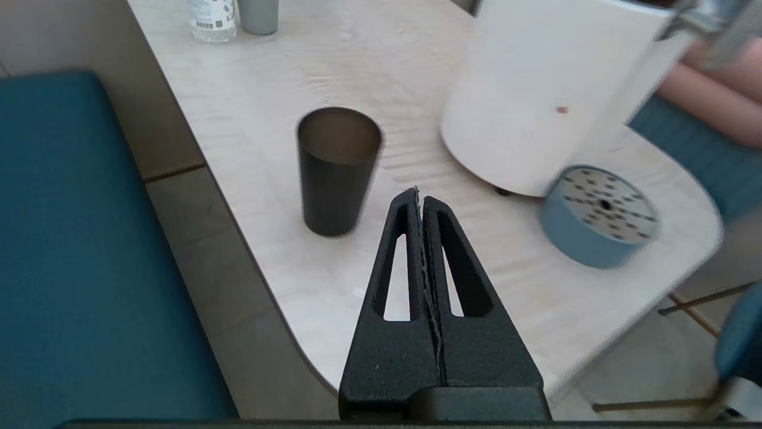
- width of the cup in scene: 0.07 meters.
- the cup tip-to-tip length: 0.13 meters.
- the cup z-depth: 0.33 meters.
